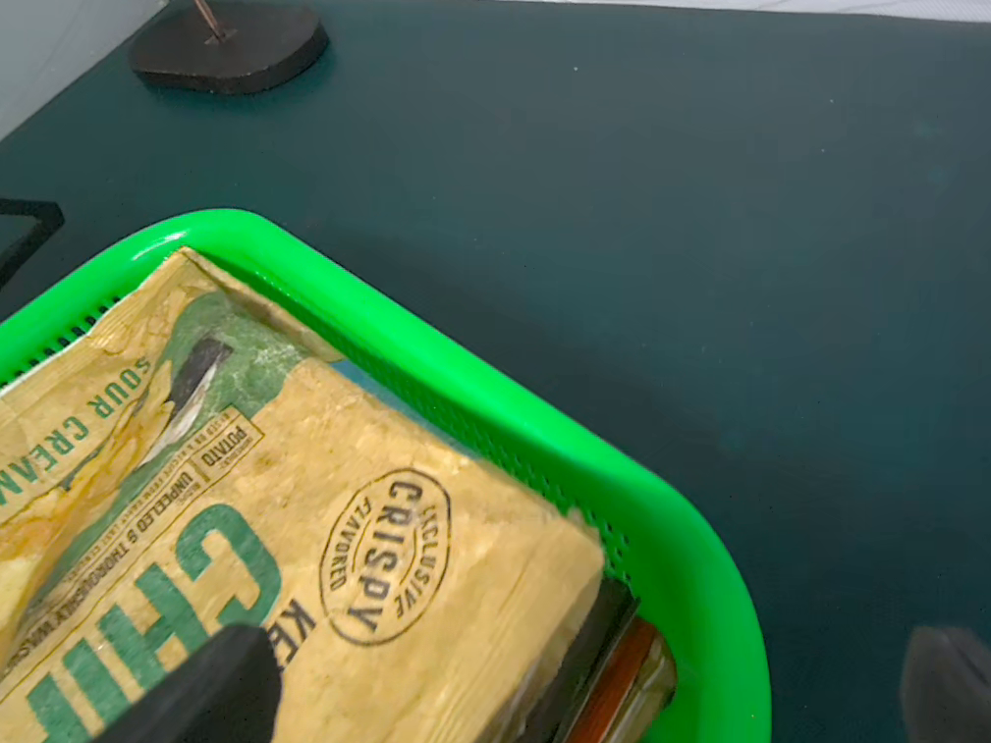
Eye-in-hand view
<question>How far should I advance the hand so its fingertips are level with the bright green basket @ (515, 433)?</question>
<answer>5.3in</answer>
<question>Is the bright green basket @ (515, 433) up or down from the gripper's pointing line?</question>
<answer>down</answer>
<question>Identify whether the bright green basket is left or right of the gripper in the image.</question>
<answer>left</answer>
